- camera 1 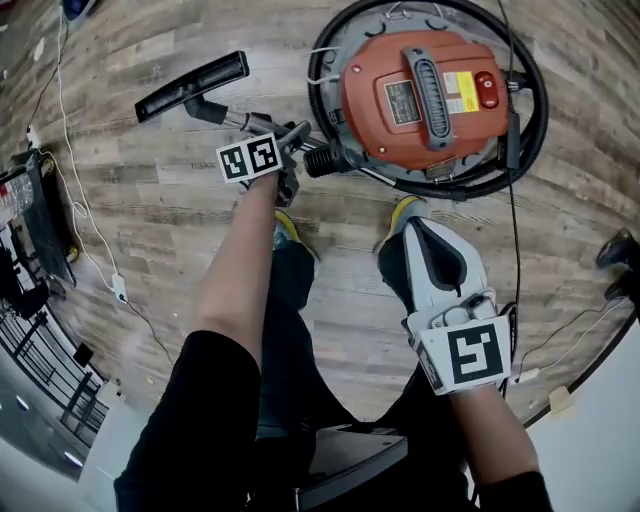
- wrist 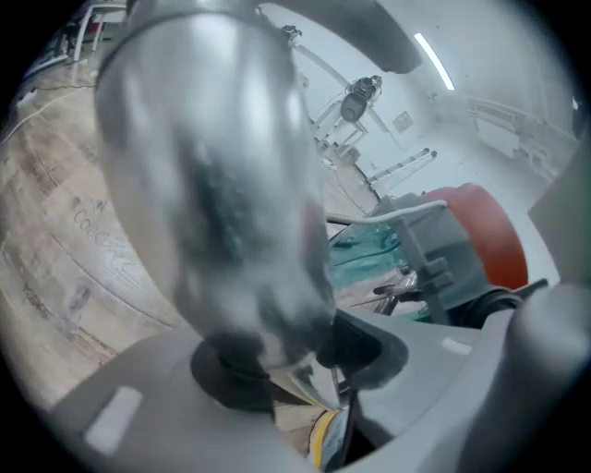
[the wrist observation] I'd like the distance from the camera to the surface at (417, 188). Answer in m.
2.39m
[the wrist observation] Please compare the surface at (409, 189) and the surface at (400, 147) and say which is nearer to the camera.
the surface at (409, 189)
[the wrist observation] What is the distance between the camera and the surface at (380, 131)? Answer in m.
2.85m
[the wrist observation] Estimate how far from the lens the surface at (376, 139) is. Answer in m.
3.03m
